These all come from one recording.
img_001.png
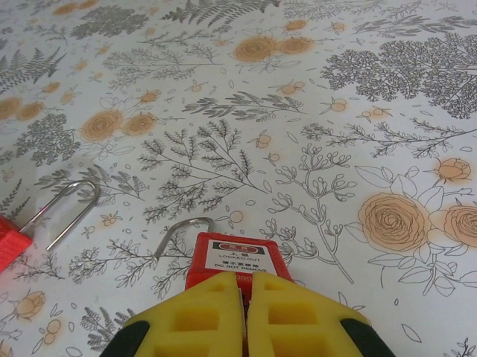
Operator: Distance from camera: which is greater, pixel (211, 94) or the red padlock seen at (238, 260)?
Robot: Measured from the camera, the farther of pixel (211, 94) and the red padlock seen at (238, 260) is pixel (211, 94).
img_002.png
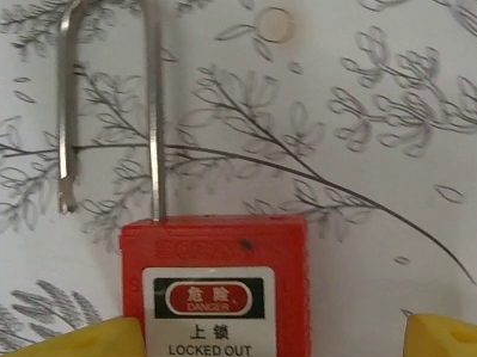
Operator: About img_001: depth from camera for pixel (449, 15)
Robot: From the lens, pixel (449, 15) is about 10.9 inches away.
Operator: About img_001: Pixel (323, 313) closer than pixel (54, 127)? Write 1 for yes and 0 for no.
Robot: 1
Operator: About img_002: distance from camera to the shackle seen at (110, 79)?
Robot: The distance from the camera to the shackle seen at (110, 79) is 4.6 inches.
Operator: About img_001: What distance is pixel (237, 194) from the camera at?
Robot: The range from the camera to pixel (237, 194) is 8.1 inches.
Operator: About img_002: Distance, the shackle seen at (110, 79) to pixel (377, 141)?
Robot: The actual distance between the shackle seen at (110, 79) and pixel (377, 141) is close to 2.7 inches.
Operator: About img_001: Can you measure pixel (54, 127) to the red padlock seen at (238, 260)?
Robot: Pixel (54, 127) and the red padlock seen at (238, 260) are 10.7 inches apart.
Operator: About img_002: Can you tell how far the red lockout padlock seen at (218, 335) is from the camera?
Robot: The red lockout padlock seen at (218, 335) sits 3.8 inches from the camera.
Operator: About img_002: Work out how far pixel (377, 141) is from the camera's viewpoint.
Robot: From where the picture was taken, pixel (377, 141) is about 4.4 inches away.
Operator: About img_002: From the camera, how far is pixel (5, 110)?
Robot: The depth of pixel (5, 110) is 4.8 inches.
